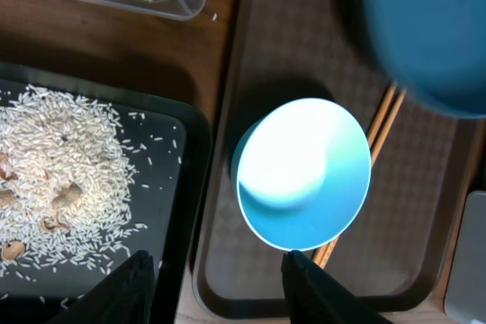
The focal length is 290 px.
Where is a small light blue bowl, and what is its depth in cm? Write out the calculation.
Pixel: (299, 220)
Edge pixels: (240, 206), (367, 142)
Apparent span = √((367 - 240)² + (206 - 142)²) = 142 px
Real span ≈ 11.6 cm
Depth = focal length · real span / apparent span = 290 · 11.6 / 142 = 23.7 cm
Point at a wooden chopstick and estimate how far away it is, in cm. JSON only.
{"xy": [385, 117], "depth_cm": 29.6}
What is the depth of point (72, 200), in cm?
20.5
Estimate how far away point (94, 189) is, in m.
0.215
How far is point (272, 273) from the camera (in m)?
0.282
